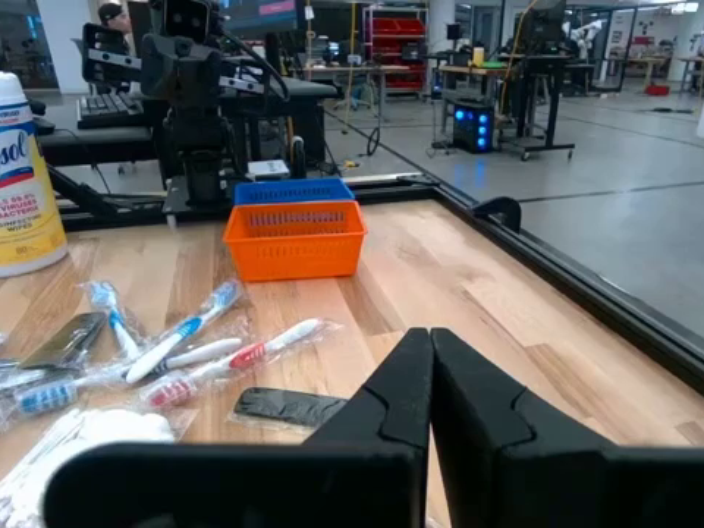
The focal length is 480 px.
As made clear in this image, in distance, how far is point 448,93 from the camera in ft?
16.36

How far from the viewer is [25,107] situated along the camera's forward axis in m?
0.55

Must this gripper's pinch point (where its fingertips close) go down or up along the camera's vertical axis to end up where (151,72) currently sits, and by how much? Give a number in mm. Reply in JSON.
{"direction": "up", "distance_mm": 212}

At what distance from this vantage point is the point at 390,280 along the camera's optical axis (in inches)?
21.08

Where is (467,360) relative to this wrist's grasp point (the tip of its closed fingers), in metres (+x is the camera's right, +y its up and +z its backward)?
(0.003, 0.002, 0.022)

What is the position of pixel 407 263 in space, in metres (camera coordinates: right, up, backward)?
(0.068, 0.001, -0.580)

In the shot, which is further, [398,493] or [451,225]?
[451,225]

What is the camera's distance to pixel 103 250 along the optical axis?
62.9 centimetres

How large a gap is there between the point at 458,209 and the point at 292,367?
43.2cm

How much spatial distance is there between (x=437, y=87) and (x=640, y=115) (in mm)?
2628

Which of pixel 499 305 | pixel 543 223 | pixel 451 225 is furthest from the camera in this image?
pixel 543 223

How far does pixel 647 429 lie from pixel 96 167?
1136 mm

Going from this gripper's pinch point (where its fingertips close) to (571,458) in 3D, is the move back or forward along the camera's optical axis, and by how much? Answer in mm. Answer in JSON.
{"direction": "back", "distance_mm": 67}

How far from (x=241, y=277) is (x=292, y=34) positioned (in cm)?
70.0

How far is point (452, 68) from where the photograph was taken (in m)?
4.68

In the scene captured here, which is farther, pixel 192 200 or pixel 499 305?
pixel 192 200

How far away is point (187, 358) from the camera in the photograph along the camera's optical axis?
1.312ft

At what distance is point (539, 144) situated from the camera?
4.96 meters

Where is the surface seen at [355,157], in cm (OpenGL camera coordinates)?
(4.2, 100.6, -453.9)

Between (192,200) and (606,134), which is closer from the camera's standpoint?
(192,200)

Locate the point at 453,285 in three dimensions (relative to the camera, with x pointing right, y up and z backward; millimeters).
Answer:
(114, -24, -525)

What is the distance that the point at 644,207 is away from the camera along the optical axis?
3.47m

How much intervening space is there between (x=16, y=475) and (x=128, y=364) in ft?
0.40

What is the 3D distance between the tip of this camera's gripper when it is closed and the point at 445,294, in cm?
40.4

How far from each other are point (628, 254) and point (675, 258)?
262 millimetres

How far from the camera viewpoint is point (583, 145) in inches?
199.74

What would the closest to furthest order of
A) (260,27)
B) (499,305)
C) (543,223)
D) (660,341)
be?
1. (660,341)
2. (499,305)
3. (260,27)
4. (543,223)
